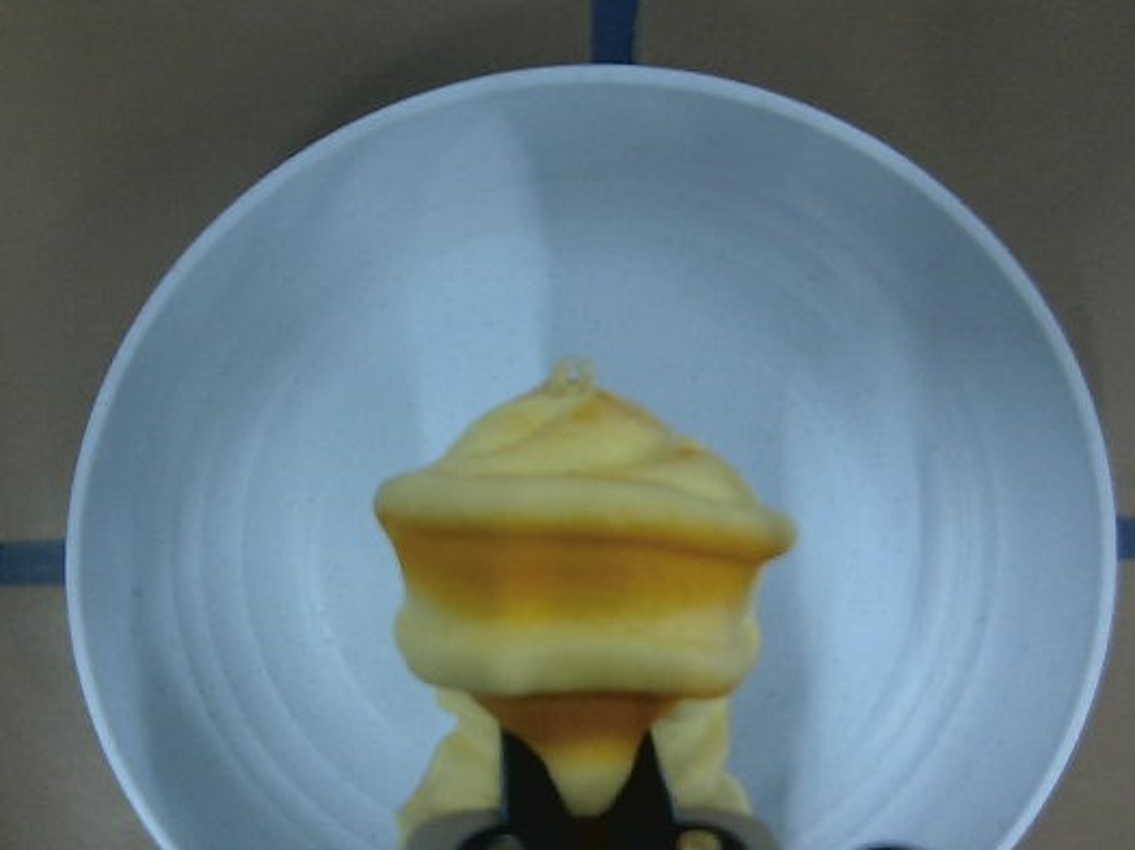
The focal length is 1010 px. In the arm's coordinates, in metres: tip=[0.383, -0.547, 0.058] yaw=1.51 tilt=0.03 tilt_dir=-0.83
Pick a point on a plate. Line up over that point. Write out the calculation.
Plate: pixel (764, 277)
Going straight down, the gripper lands at: (557, 628)
Gap right in the image: about 0.043 m
Gap up in the image: about 0.076 m
Image right, in the arm's axes = (cos(yaw), sin(yaw)) = (cos(1.51), sin(1.51)) = (0.061, 0.998)
Image up, in the arm's axes = (-sin(yaw), cos(yaw)) = (-0.998, 0.061)
Move = gap right * image right + gap up * image up = 0.043 * (0.061, 0.998) + 0.076 * (-0.998, 0.061) = (-0.073, 0.048) m
Target = tip + move = (0.383, -0.547) + (-0.073, 0.048) = (0.310, -0.499) m
Length of the move = sqrt((-0.073)^2 + 0.048^2) = 0.087 m
Lined up to begin with (within 0.02 m)? 0.087 >= 0.02, so no
